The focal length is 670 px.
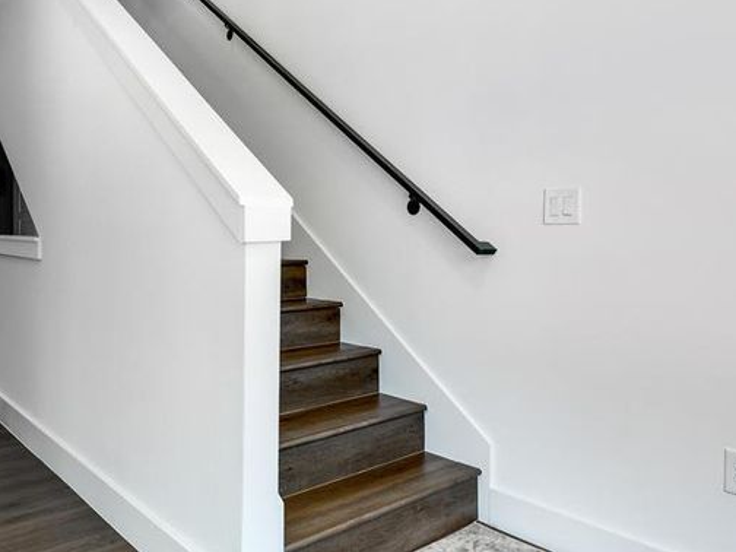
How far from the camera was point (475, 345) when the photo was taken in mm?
2464

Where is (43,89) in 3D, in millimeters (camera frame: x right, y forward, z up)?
(-1459, 2844, 835)

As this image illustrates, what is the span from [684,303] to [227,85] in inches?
97.4

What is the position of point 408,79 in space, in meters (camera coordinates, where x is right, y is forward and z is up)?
(0.15, 2.60, 0.76)

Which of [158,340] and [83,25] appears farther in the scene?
[83,25]

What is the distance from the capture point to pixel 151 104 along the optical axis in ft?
6.73

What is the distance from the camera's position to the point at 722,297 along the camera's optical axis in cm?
192

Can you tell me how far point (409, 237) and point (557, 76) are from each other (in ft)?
2.63

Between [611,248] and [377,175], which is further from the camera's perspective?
[377,175]

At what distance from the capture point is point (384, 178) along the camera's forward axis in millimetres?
2731

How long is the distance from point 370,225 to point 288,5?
1.18 meters

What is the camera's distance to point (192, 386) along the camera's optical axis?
6.25 feet

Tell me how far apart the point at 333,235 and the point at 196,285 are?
117 centimetres

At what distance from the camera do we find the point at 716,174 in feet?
6.26

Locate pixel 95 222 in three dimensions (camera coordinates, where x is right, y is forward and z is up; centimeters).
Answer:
(-103, 243, 20)

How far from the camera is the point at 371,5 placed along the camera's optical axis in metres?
2.72

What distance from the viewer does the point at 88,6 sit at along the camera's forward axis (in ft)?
7.91

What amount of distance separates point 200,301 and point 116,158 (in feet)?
2.55

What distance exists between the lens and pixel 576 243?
2.18 m

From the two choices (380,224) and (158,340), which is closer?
(158,340)

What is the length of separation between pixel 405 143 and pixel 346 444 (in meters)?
1.15
